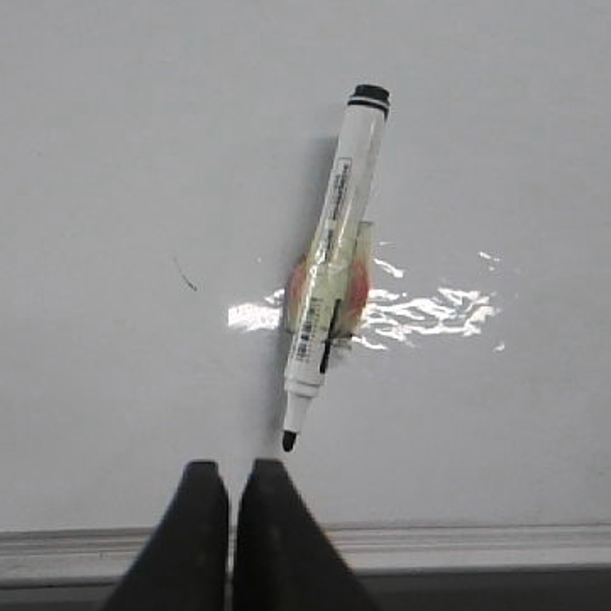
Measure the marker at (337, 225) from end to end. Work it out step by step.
True span ~ 13.9 cm
Endpoints: (285, 449), (371, 84)
Span in the image = sqrt((371 - 285)**2 + (449 - 84)**2) = 375 px
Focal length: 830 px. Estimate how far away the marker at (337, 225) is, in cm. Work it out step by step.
Depth = focal length * true span / span in the image = 830 * 13.9 / 375 = 30.8 cm
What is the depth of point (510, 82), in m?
0.334
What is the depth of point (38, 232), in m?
0.313
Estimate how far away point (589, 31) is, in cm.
33.8
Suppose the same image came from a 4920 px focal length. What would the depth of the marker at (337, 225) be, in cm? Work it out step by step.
Depth = focal length * true span / span in the image = 4920 * 13.9 / 375 = 182.4 cm
